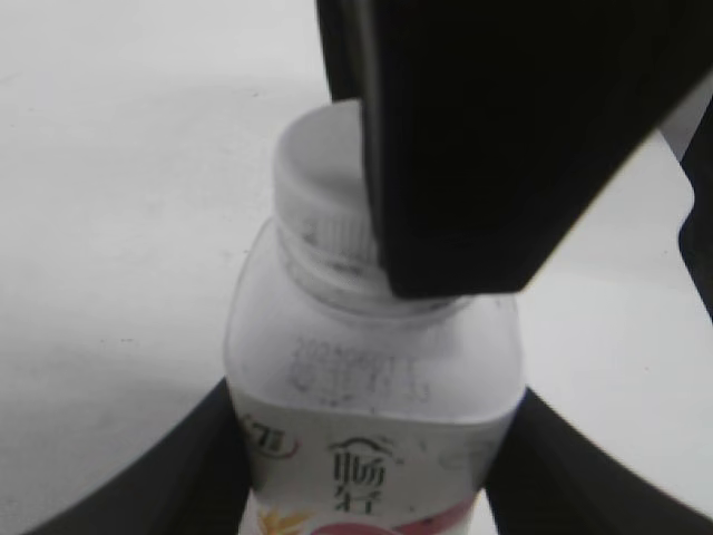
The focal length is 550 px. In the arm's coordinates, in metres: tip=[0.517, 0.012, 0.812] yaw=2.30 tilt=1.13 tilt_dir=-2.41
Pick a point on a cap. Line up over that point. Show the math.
Cap: at (318, 167)
Spot straight below the gripper: (369, 411)
Gap right in the picture ≈ -0.009 m
Gap up in the picture ≈ 0.011 m
Picture right, in the arm's axes = (cos(yaw), sin(yaw)) = (cos(2.30), sin(2.30)) = (-0.666, 0.746)
Picture up, in the arm's axes = (-sin(yaw), cos(yaw)) = (-0.746, -0.666)
Move = gap right × picture right + gap up × picture up = -0.009 × (-0.666, 0.746) + 0.011 × (-0.746, -0.666) = (-0.002, -0.014) m
New position = tip + move = (0.517, 0.012) + (-0.002, -0.014) = (0.515, -0.002) m
Distance to move = √((-0.002)² + (-0.014)²) = 0.014 m
Lined up already (within 0.02 m)? 0.014 < 0.02, so yes
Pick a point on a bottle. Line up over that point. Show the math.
Bottle: at (373, 378)
Spot straight below the gripper: (369, 411)
Gap right in the picture ≈ 0.000 m
Gap up in the picture ≈ -0.012 m (measured parallel to the ground, though from here the point appears above the landing spot)
Picture right, in the arm's axes = (cos(yaw), sin(yaw)) = (cos(2.30), sin(2.30)) = (-0.666, 0.746)
Picture up, in the arm's axes = (-sin(yaw), cos(yaw)) = (-0.746, -0.666)
Move = gap right × picture right + gap up × picture up = 0.000 × (-0.666, 0.746) + (-0.012) × (-0.746, -0.666) = (0.009, 0.008) m
New position = tip + move = (0.517, 0.012) + (0.009, 0.008) = (0.526, 0.020) m
Distance to move = √(0.009² + 0.008²) = 0.012 m
Lined up already (within 0.02 m)? 0.012 < 0.02, so yes
